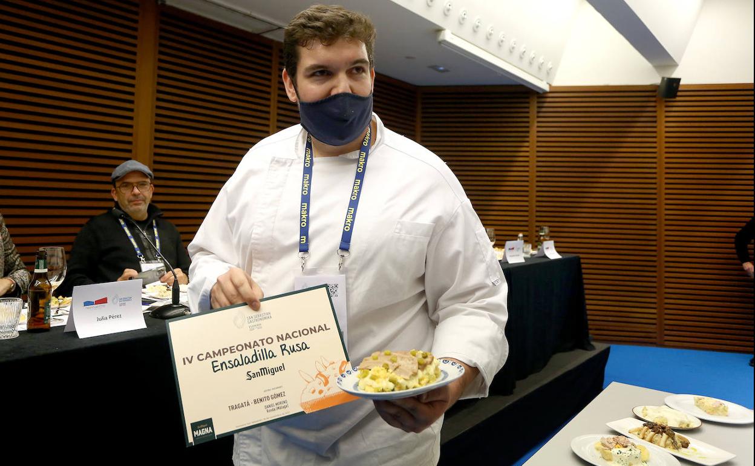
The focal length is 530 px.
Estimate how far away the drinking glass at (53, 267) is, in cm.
197.3
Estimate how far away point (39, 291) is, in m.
1.849
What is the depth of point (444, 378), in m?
0.963
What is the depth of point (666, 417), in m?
1.582
